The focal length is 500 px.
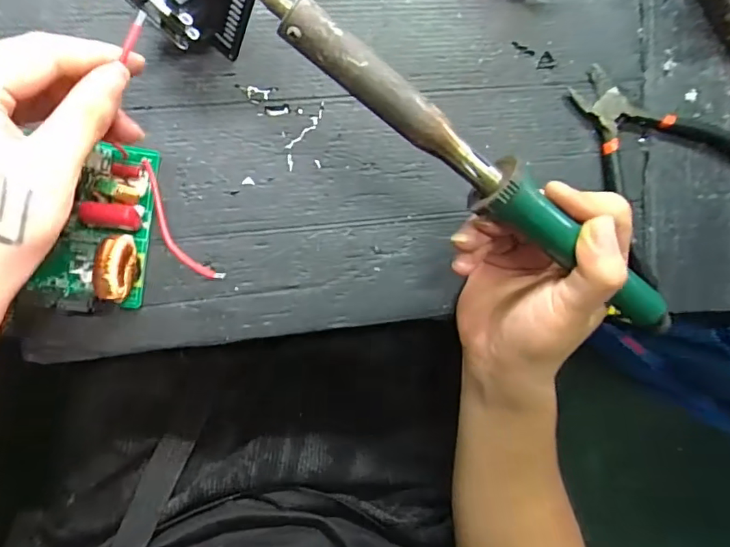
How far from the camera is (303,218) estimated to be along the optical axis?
0.320 m

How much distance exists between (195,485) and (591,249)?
0.317m

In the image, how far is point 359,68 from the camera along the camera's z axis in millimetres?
215

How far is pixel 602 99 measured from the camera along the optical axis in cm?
33.9

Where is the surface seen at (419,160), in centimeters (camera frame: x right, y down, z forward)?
(3.5, -7.4, 32.9)

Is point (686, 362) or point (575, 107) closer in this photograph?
point (575, 107)

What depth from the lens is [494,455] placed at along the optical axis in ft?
1.112

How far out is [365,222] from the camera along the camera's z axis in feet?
1.074

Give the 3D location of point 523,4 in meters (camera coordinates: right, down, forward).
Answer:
(0.105, -0.179, 0.336)

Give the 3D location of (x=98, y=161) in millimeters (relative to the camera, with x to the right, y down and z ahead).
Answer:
(-157, -66, 293)

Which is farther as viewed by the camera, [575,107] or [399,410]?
[399,410]

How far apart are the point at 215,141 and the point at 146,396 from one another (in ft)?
0.670

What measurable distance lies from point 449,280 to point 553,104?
0.461ft

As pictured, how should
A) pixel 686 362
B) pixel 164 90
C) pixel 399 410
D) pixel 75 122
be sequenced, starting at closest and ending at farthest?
pixel 75 122 → pixel 164 90 → pixel 399 410 → pixel 686 362

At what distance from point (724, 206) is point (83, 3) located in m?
0.449

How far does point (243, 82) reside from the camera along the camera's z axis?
1.019ft

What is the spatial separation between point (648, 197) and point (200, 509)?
39.6 cm

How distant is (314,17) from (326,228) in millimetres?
140

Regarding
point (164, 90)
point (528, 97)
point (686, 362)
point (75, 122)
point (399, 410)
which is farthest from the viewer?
point (686, 362)

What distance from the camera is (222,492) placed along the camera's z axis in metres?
0.373

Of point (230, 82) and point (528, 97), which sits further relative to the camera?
point (528, 97)

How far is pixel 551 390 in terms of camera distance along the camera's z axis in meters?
0.306

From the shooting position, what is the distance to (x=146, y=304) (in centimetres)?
30.5
